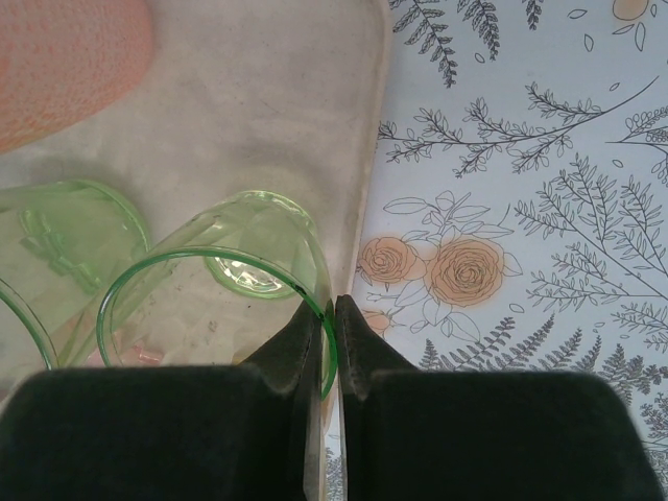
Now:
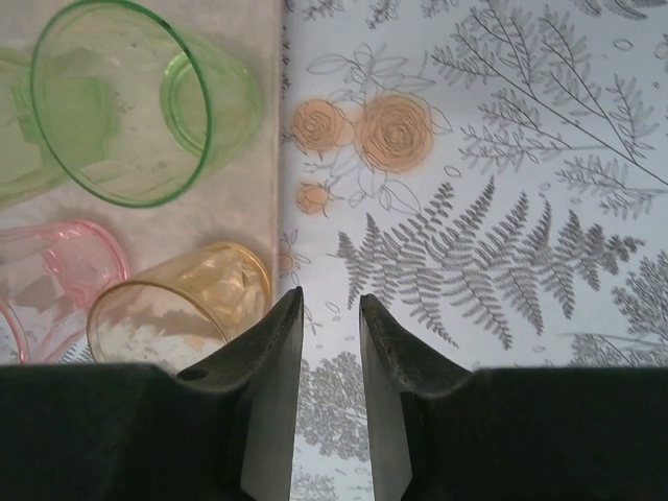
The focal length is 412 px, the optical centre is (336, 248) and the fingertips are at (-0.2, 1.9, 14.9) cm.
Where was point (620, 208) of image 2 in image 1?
[661, 344]
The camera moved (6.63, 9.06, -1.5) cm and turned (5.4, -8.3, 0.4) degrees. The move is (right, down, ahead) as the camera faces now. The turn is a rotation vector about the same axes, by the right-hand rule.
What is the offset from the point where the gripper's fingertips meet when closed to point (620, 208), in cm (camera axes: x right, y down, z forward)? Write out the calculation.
Match in image 1: (661, 344)
Lens distortion: small
Without the rotation = (661, 344) rotated by (-5.4, 8.3, -0.4) degrees = (785, 400)
Parallax in y = 400 − 208 = 192 px
Pixels from centre = 400 − 248 = 152 px
Depth = (focal length × move down − pixels from centre × move ahead) ÷ parallax = (412 × 9.06 − 152 × (-1.5)) ÷ 192 = (3732.72 − (-228)) ÷ 192 = 3960.72 ÷ 192 = 20.6 cm
Right of the camera ≈ 14.4 cm
Down from the camera ≈ -2.1 cm
From the fingertips = (right, down, depth) − fingertips = (14.4, -2.1, 20.6) − (-0.2, 1.9, 14.9) = (14.6, -4.0, 5.7) cm
Would the fingertips close on that exact spot? no
